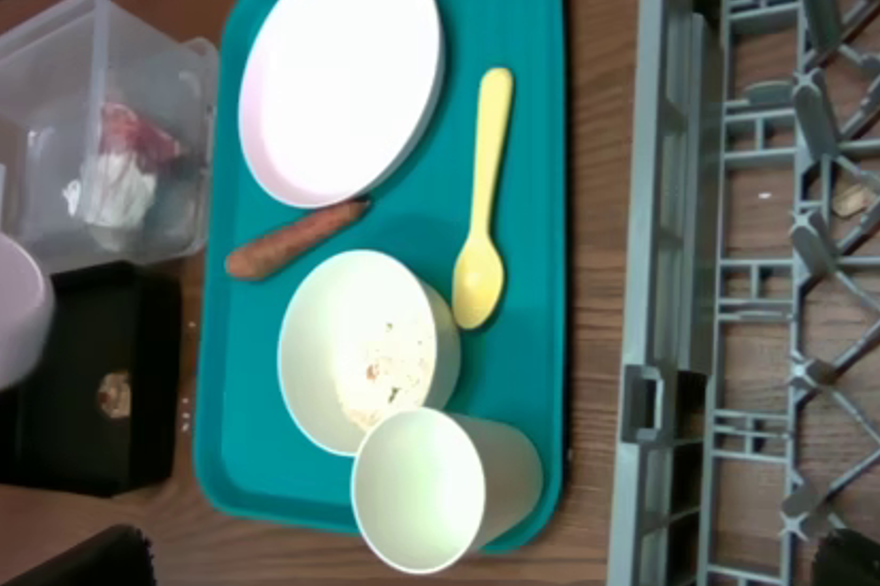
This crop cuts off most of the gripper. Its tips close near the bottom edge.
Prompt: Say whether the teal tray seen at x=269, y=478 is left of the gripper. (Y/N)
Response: Y

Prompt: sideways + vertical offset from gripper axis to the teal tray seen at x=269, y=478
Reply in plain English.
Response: Go 6.0 inches left and 9.5 inches down.

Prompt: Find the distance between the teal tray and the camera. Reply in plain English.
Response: Depth: 19.4 inches.

